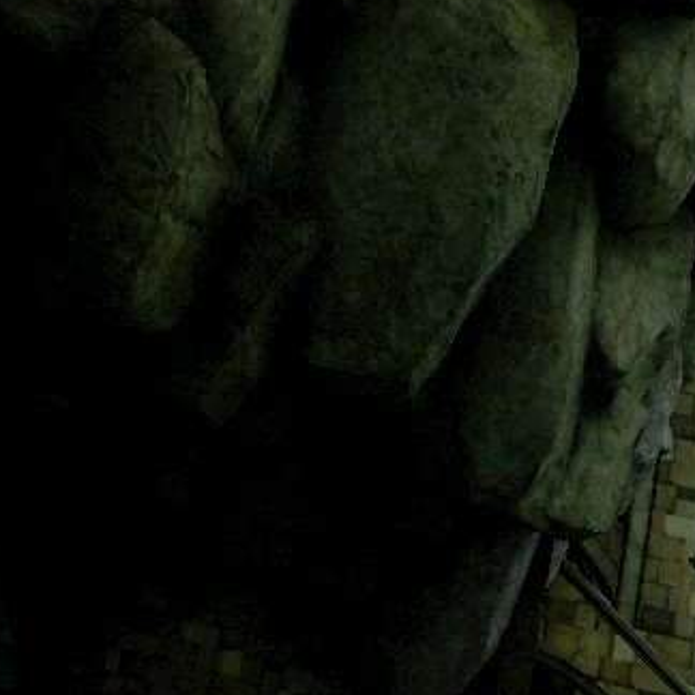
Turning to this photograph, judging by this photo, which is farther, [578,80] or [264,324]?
[578,80]

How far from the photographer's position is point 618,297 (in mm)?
9988

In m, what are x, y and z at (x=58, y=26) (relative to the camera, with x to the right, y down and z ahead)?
(-2.34, -2.61, 5.85)

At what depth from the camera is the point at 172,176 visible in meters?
6.23

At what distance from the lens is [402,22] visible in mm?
8263

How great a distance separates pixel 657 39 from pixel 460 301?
4356mm

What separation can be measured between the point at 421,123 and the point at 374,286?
6.63ft

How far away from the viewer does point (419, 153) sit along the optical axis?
327 inches

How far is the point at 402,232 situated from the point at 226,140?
2.33 m

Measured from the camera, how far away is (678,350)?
12.4m

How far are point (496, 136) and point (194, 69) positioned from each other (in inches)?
145

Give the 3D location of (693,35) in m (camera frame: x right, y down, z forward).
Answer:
(4.56, -4.08, 9.00)

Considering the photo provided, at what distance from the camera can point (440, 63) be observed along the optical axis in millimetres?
8267

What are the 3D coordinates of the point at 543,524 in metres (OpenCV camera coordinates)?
(2.94, 2.65, 9.99)

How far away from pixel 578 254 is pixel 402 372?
3.19 metres

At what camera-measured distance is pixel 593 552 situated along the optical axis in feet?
61.1

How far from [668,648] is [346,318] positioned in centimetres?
1539

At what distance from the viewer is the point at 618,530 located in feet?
61.2

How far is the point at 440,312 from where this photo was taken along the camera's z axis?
8.23m
